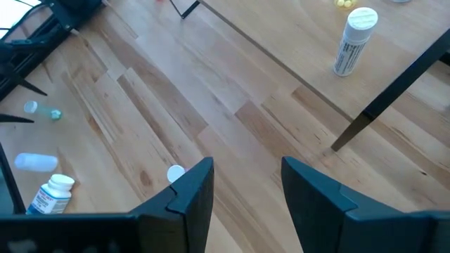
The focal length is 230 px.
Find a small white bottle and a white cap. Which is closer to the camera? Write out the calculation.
Small white bottle: pixel (49, 204), depth ≈ 40.9 cm
White cap: pixel (363, 17), depth ≈ 15.5 cm
Depths: 15.5 < 40.9
Answer: white cap
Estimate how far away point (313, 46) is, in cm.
23.4
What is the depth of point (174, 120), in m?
0.43
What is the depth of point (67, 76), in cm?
53.5
